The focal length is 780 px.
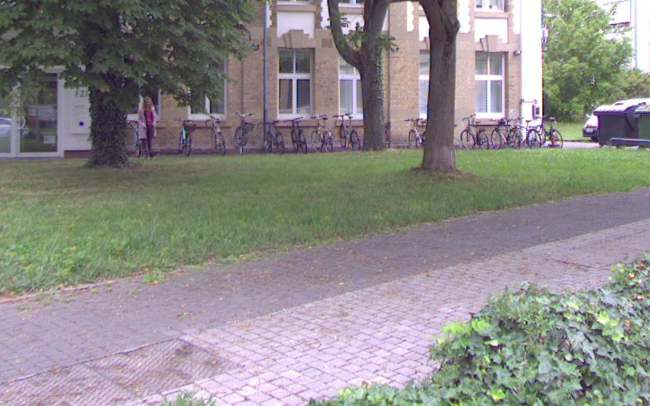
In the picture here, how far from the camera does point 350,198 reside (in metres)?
10.5

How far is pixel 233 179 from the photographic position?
12.7 metres

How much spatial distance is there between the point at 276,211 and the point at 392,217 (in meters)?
1.41

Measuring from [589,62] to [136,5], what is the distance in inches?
1382

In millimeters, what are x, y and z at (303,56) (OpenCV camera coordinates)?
(-761, -4909, 26728)

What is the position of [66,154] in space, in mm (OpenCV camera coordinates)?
(-7159, -1288, 21200)

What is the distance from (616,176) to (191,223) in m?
8.34

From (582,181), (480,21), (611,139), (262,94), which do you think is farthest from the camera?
(480,21)

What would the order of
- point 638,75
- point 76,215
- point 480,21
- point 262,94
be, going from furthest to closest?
point 638,75, point 480,21, point 262,94, point 76,215

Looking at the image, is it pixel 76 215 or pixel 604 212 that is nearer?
pixel 76 215

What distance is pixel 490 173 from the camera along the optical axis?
42.7 feet

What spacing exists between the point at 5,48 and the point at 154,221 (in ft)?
12.0

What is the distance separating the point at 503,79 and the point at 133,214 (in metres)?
20.6

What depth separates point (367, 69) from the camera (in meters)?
19.6

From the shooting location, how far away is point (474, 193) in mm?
10813

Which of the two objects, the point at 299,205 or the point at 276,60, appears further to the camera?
the point at 276,60

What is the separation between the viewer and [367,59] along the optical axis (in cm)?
1962

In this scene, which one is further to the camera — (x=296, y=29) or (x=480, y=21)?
(x=480, y=21)

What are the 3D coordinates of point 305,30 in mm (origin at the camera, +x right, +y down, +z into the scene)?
(-637, -5436, 24896)

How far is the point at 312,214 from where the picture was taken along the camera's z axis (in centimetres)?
880

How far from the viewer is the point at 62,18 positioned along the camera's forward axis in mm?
9850

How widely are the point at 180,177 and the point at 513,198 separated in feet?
18.8

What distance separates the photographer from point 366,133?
1982 centimetres
